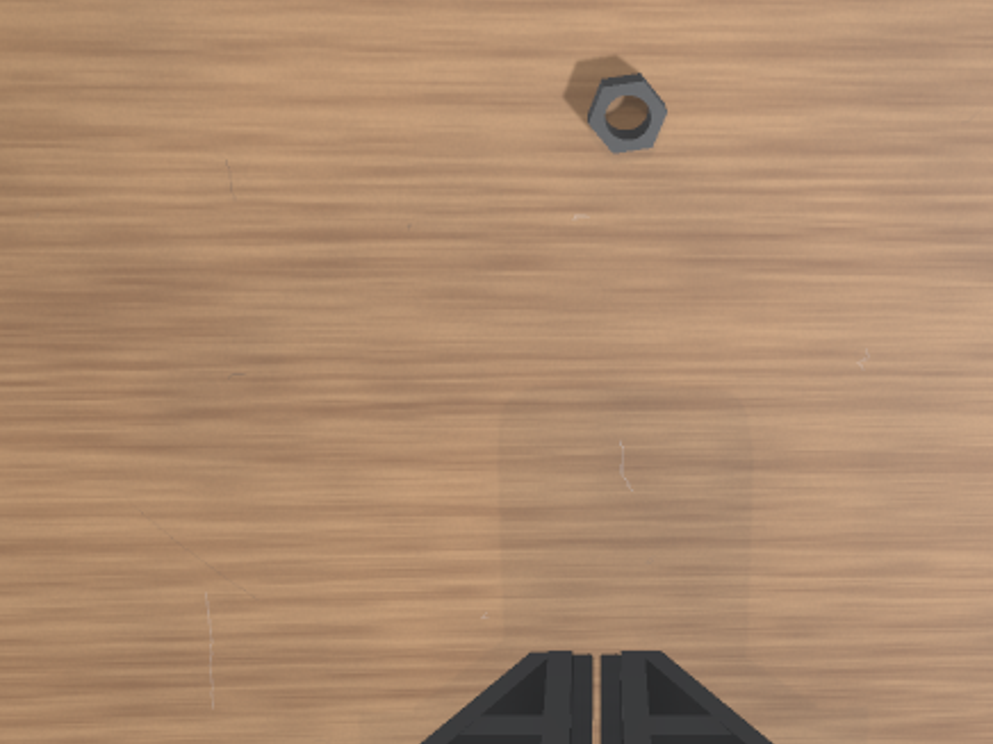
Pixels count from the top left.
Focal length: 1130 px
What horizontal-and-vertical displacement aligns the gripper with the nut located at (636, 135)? Right by 0.7 cm / up by 2.6 cm
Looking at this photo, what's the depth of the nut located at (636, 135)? ~21.0 cm
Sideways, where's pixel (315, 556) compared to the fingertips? Left by 6.2 cm
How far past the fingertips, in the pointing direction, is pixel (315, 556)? ~12.3 cm
